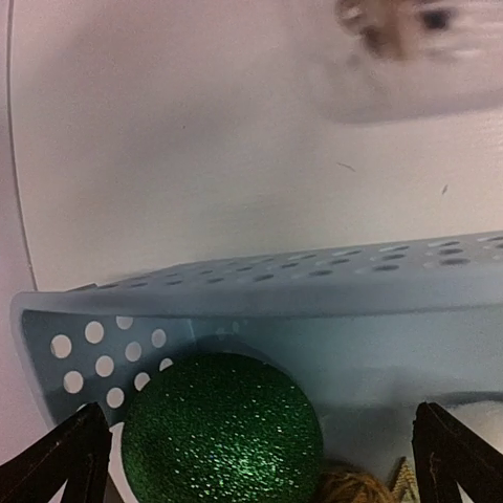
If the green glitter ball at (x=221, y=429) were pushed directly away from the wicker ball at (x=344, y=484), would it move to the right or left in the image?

left

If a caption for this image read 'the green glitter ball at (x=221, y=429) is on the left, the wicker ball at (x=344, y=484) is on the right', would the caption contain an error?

no

